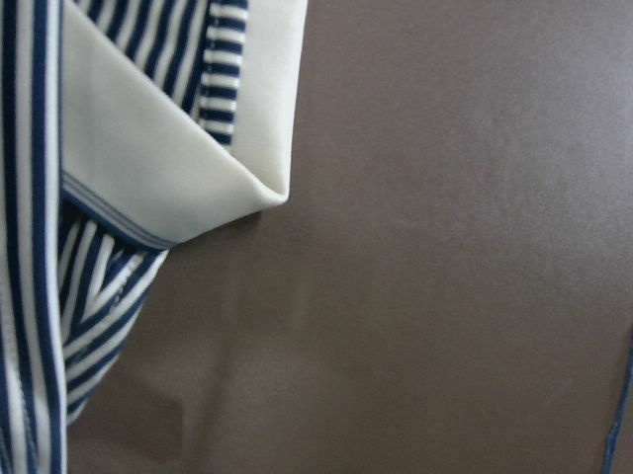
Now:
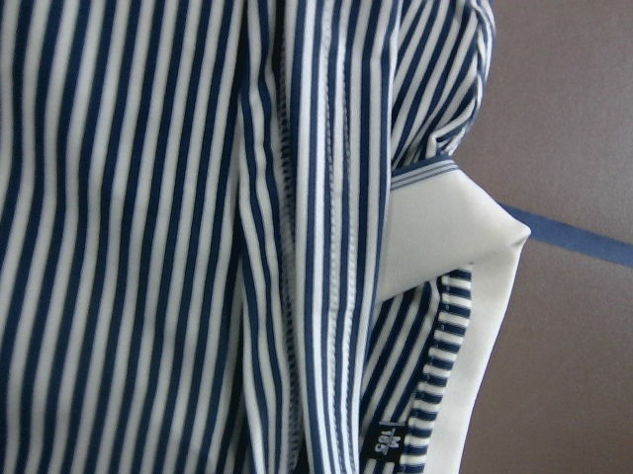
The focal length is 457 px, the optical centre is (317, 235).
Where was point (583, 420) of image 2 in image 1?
[463, 13]
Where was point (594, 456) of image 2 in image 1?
[482, 66]
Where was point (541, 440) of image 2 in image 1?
[413, 25]
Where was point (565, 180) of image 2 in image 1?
out of view
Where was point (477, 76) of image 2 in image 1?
out of view
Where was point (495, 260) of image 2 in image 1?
out of view
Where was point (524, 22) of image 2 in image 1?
out of view
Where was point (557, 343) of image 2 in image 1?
out of view
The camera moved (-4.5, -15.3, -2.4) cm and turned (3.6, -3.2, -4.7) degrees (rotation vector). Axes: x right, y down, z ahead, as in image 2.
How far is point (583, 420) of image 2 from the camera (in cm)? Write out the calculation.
Same point in image 1: (463, 13)
Lens distortion: small
Corrected for the turn = (463, 13) rotated by (-3.6, 3.2, 4.7) degrees = (504, 57)
Parallax in y = 57 − 420 = -363 px
Pixels from centre = 57 − 235 = -178 px
Depth = (focal length × move down − pixels from centre × move ahead) ÷ parallax = (457 × (-15.3) − (-178) × (-2.4)) ÷ (-363) = (-6992.1 − 427.2) ÷ (-363) = -7419.3 ÷ (-363) = 20.4 cm
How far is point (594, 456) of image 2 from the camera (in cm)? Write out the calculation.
Same point in image 1: (482, 66)
Lens distortion: small
Corrected for the turn = (482, 66) rotated by (-3.6, 3.2, 4.7) degrees = (520, 110)
Parallax in y = 110 − 456 = -346 px
Pixels from centre = 110 − 235 = -125 px
Depth = (focal length × move down − pixels from centre × move ahead) ÷ parallax = (457 × (-15.3) − (-125) × (-2.4)) ÷ (-346) = (-6992.1 − 300) ÷ (-346) = -7292.1 ÷ (-346) = 21.1 cm
